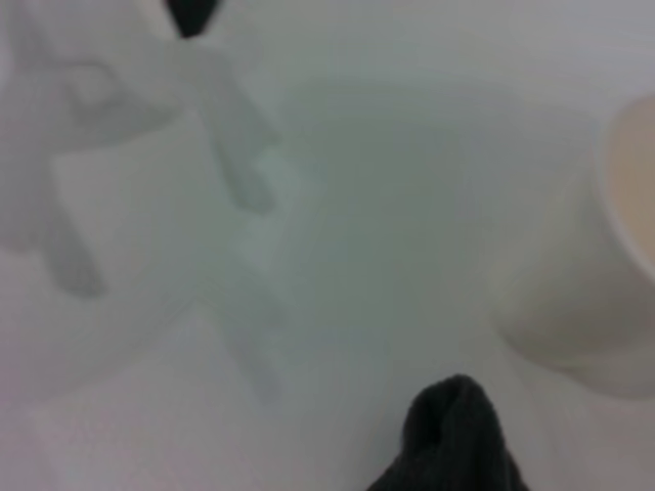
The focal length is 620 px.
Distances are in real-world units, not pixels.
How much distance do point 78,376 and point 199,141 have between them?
9.4 cm

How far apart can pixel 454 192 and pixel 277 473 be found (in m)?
0.128

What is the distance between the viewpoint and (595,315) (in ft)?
0.604

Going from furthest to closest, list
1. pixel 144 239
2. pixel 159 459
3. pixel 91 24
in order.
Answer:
pixel 91 24 → pixel 144 239 → pixel 159 459

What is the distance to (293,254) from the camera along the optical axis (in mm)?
224

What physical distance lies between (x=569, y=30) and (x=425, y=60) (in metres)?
0.085

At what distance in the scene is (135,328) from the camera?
20.1 cm

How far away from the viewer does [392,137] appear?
0.256 m

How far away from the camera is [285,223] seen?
22.8 cm

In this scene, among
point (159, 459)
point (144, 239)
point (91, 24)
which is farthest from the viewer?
point (91, 24)

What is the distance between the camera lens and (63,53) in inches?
9.20

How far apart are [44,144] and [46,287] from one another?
0.174 ft

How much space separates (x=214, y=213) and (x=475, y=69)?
0.140 metres

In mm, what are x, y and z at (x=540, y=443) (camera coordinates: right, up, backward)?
(72, -69, -219)

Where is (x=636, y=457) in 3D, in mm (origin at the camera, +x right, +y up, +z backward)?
(109, -76, -226)

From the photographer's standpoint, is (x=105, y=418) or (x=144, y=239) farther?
(x=144, y=239)

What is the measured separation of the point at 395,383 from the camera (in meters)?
0.215

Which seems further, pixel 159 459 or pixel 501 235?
pixel 501 235

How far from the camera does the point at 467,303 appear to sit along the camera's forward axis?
0.234 m

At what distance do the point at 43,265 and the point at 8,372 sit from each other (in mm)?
35

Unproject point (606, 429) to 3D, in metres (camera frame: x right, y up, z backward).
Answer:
(0.099, -0.066, -0.228)

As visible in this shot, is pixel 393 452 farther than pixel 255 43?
No

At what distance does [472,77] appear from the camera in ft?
0.919
